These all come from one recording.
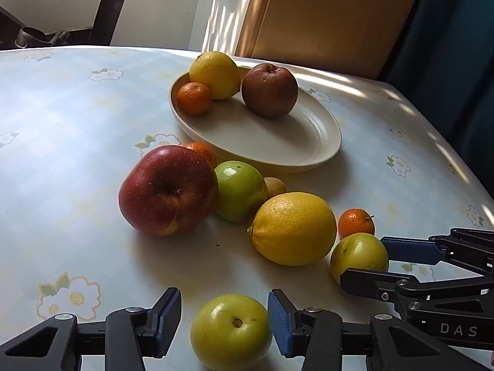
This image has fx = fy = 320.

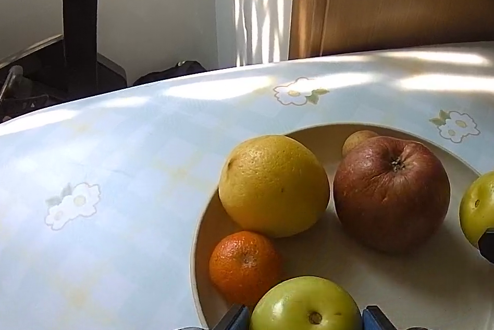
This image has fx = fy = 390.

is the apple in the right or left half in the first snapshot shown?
left
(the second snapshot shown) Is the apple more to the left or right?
right
